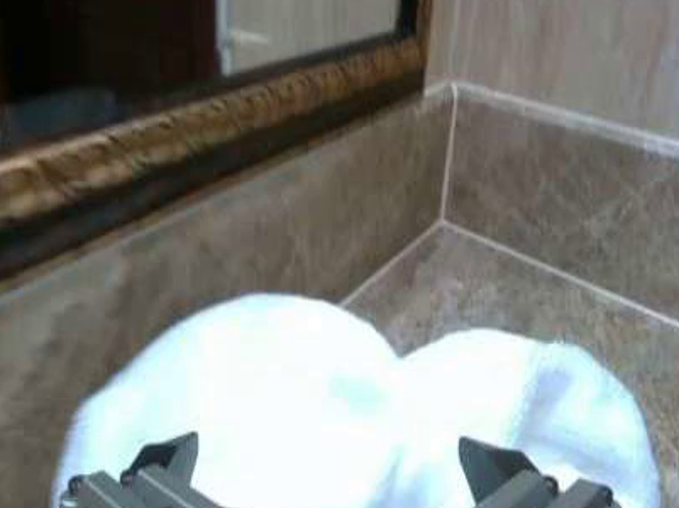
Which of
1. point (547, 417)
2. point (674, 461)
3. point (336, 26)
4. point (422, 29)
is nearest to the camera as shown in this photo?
point (547, 417)

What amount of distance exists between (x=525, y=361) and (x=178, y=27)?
72.5 cm

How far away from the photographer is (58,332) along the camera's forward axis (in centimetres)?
25.9

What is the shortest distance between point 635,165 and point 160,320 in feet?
1.399

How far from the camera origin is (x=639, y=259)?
1.719 ft

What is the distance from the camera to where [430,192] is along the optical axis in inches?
22.97

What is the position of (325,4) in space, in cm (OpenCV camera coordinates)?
(-1.9, -22.4, 65.9)

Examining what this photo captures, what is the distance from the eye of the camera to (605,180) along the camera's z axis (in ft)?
1.726

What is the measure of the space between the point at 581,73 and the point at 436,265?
188mm

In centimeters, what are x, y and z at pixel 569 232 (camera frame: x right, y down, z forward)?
(22.2, -1.6, 55.3)

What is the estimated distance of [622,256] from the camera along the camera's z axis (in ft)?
1.743

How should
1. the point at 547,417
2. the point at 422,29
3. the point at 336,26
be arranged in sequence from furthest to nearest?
the point at 336,26
the point at 422,29
the point at 547,417

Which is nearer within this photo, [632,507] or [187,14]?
[632,507]

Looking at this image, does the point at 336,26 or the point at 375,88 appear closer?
the point at 375,88

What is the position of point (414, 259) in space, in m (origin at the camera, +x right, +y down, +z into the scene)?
(0.073, 0.004, 0.568)

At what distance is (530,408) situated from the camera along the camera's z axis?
0.757 feet

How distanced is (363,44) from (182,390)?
0.877ft

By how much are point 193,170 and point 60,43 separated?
99.1cm

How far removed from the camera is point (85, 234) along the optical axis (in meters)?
0.268

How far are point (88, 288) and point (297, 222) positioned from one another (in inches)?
6.48

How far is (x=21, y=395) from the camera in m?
0.251

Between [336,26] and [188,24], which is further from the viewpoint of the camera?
[188,24]

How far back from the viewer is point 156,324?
12.25 inches
